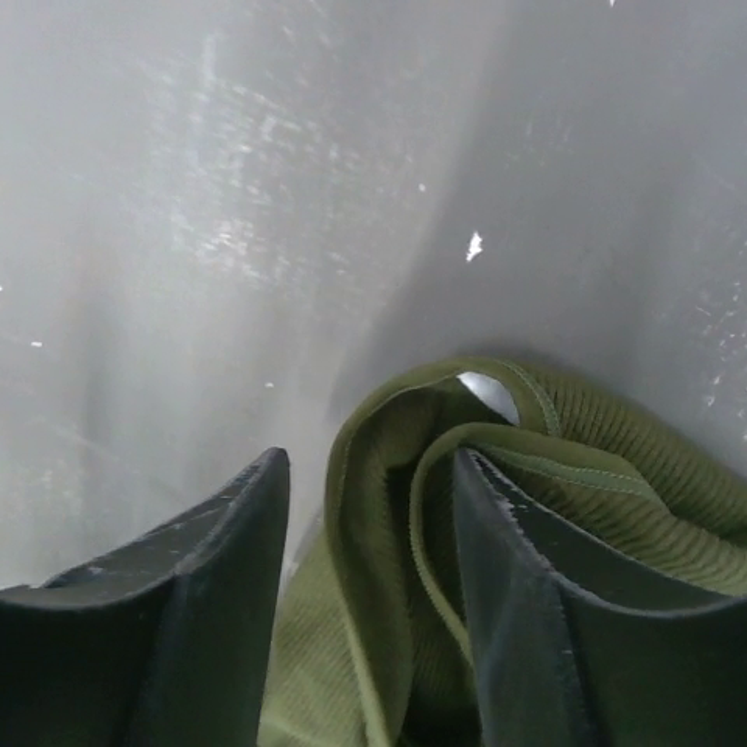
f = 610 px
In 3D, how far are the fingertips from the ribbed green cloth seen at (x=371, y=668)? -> About 5 cm
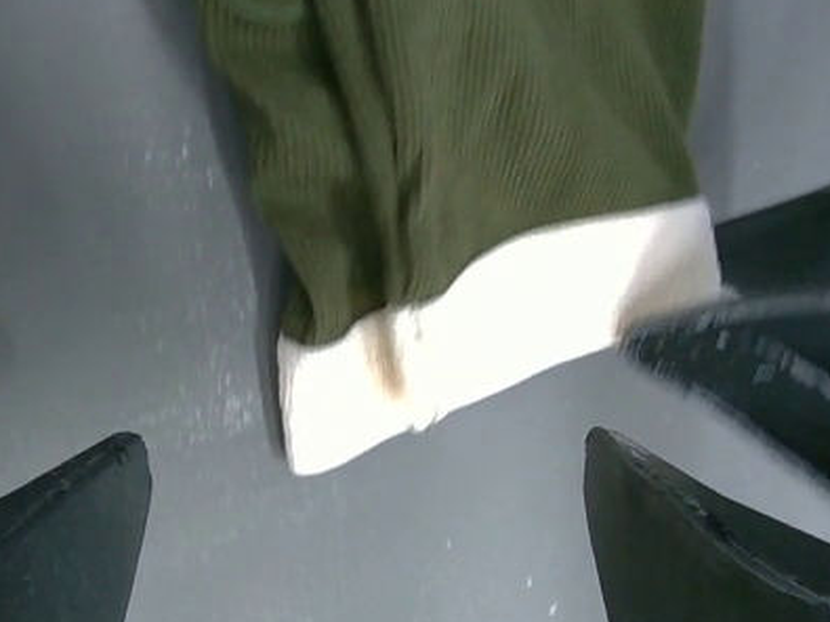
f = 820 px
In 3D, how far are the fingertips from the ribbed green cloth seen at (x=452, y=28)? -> About 9 cm
